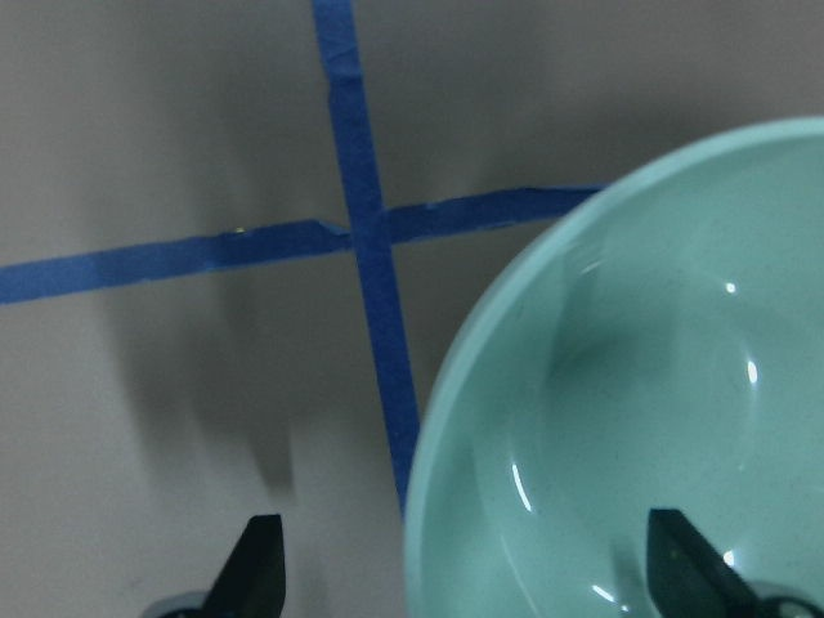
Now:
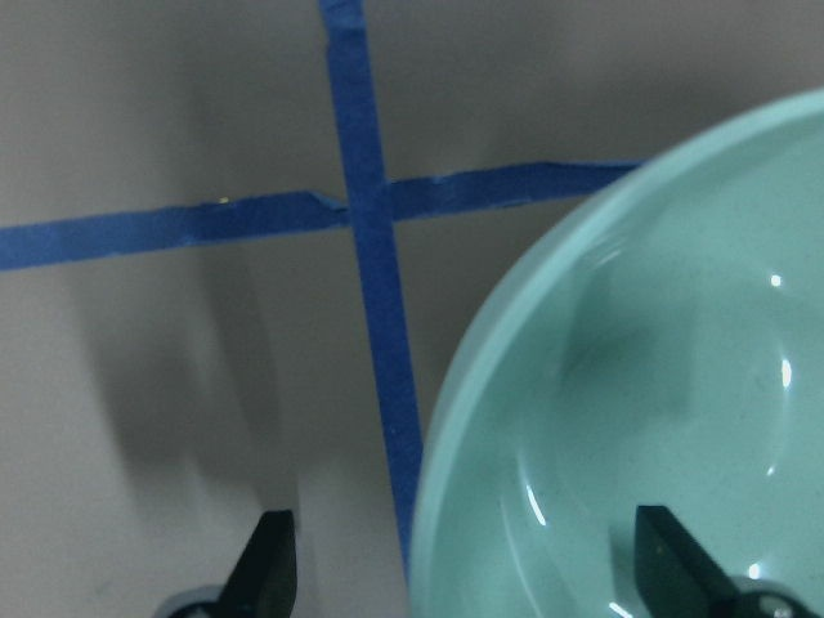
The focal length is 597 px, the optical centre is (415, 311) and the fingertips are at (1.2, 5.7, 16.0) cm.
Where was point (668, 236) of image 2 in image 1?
[643, 247]
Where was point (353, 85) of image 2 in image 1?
[352, 126]
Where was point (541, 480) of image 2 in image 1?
[532, 478]
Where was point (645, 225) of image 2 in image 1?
[622, 237]
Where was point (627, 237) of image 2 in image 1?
[605, 249]
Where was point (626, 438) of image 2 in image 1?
[611, 437]
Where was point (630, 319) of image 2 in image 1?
[609, 327]
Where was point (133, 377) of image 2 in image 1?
[161, 388]
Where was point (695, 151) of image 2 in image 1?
[663, 173]
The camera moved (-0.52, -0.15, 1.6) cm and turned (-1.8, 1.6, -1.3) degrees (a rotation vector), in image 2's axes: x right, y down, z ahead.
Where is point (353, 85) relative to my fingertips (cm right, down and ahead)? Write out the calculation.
Same point in image 1: (352, 126)
Lens distortion: small
With the camera's turn undone = (352, 126) rotated by (1.8, -1.6, 1.3) degrees = (339, 103)
Shift in y = 103 - 85 = 18 px
Pixels from centre = 103 - 311 = -208 px
Depth = (focal length * move down - pixels from centre * move ahead) / shift = (597 * (-0.15) - (-208) * 1.6) / 18 = (-89.55 - (-332.8)) / 18 = 243.25 / 18 = 13.5 cm
Right of the camera = (x - centre x) * depth / focal length = (353 - 415) * 13.5 / 597 = -1.4 cm
Down from the camera = (y - centre y) * depth / focal length = (85 - 311) * 13.5 / 597 = -5.1 cm
From the fingertips = (right, down, depth) - fingertips = (-1.4, -5.1, 13.5) - (1.2, 5.7, 16.0) = (-2.6, -10.8, -2.5) cm
Between the fingers? no
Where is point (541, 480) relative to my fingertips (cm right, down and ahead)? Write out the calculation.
Same point in image 1: (532, 478)
Lens distortion: small
With the camera's turn undone = (532, 478) rotated by (1.8, -1.6, 1.3) degrees = (510, 460)
Shift in x = 510 - 541 = -31 px
Pixels from centre = 510 - 415 = 95 px
Depth = (focal length * move right - pixels from centre * move ahead) / shift = (597 * (-0.52) - 95 * 1.6) / (-31) = (-310.44 - 152) / (-31) = -462.44 / (-31) = 14.9 cm
Right of the camera = (x - centre x) * depth / focal length = (541 - 415) * 14.9 / 597 = 3.1 cm
Down from the camera = (y - centre y) * depth / focal length = (480 - 311) * 14.9 / 597 = 4.2 cm
From the fingertips = (right, down, depth) - fingertips = (3.1, 4.2, 14.9) - (1.2, 5.7, 16.0) = (1.9, -1.5, -1.1) cm
Between the fingers? maybe
